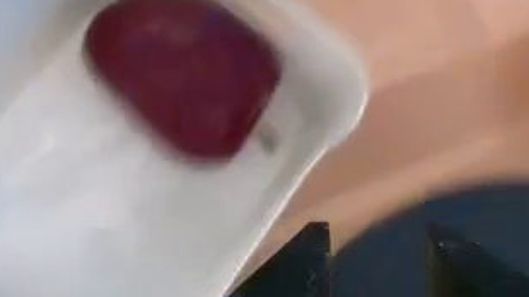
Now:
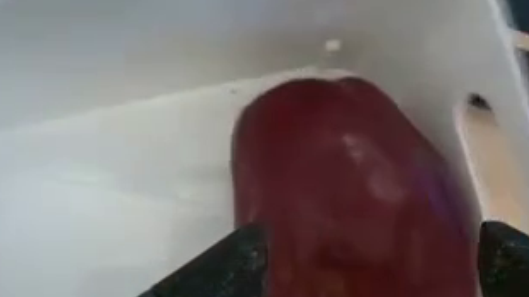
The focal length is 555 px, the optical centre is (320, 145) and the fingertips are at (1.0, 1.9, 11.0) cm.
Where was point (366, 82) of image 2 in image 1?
out of view
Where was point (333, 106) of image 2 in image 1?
[129, 15]
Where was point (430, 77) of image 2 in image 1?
out of view
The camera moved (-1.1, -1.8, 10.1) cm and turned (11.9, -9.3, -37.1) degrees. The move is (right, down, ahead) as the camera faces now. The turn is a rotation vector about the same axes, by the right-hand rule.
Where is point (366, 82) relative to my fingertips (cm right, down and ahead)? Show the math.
Same point in image 1: out of view, so can't triangulate
Estimated depth ≈ 15.6 cm
Right of the camera = (x - centre x) × depth / focal length = (366 - 320) × 15.6 / 555 = 1.3 cm
Down from the camera = (y - centre y) × depth / focal length = (82 - 145) × 15.6 / 555 = -1.8 cm
Offset = (right, down, depth) - fingertips = (1.3, -1.8, 15.6) - (1.0, 1.9, 11.0) = (0.3, -3.7, 4.6) cm
Between the fingers? no
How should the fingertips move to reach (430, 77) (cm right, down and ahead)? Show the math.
Same point in image 1: out of view, so can't triangulate
Estimated depth ≈ 17.9 cm
Right of the camera = (x - centre x) × depth / focal length = (430 - 320) × 17.9 / 555 = 3.5 cm
Down from the camera = (y - centre y) × depth / focal length = (77 - 145) × 17.9 / 555 = -2.2 cm
Offset = (right, down, depth) - fingertips = (3.5, -2.2, 17.9) - (1.0, 1.9, 11.0) = (2.5, -4.1, 6.9) cm
Between the fingers? no
